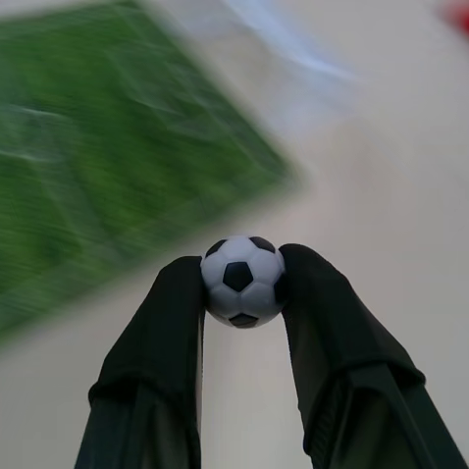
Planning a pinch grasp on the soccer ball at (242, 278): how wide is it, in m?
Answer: 0.018 m.
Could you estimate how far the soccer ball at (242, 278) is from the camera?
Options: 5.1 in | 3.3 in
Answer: 3.3 in
